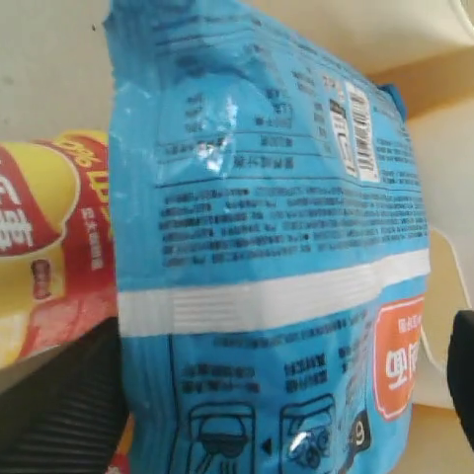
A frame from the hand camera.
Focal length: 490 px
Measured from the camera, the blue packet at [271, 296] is 3 in away.
